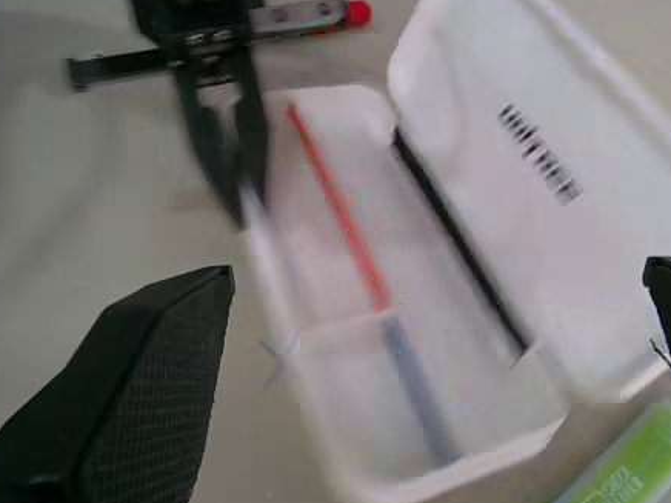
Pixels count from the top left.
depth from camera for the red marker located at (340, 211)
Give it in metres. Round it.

0.30 metres

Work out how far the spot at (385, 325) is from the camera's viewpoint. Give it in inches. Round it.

10 inches

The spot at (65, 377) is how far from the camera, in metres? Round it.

0.07 metres

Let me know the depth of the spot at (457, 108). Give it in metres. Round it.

0.28 metres

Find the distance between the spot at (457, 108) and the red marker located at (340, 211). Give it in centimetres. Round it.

8 centimetres

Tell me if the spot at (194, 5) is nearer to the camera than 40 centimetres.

yes

